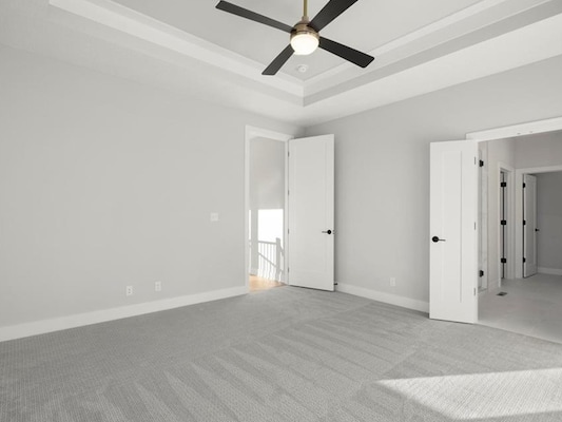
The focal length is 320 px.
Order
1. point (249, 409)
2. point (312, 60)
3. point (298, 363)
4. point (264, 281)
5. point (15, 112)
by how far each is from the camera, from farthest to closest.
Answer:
point (264, 281)
point (312, 60)
point (15, 112)
point (298, 363)
point (249, 409)

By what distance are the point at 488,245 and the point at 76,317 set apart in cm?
588

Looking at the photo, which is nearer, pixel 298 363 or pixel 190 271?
pixel 298 363

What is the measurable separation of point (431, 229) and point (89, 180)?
404 centimetres

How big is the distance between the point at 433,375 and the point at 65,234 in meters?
3.80

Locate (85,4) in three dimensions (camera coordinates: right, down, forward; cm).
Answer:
(-170, -180, 292)

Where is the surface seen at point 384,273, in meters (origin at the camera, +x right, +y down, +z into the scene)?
(1.50, 0.91, 4.56)

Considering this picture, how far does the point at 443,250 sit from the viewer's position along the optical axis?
375cm

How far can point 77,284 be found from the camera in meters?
3.60

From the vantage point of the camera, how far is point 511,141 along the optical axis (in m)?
6.03

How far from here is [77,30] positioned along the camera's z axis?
9.61 ft

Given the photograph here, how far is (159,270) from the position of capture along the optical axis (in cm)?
420

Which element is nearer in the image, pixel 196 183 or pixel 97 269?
pixel 97 269

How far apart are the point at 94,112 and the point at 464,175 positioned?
14.0 feet

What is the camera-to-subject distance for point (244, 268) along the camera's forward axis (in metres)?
4.99

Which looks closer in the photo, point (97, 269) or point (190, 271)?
point (97, 269)

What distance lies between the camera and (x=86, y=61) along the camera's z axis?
3.52m

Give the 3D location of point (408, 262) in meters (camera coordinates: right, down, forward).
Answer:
(1.75, 0.70, 4.30)

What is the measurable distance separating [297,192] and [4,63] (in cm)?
389

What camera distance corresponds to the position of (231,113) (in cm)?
490

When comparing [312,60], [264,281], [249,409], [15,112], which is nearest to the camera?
[249,409]

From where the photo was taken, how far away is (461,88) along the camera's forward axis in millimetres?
3800

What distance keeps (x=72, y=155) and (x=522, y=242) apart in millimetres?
7659
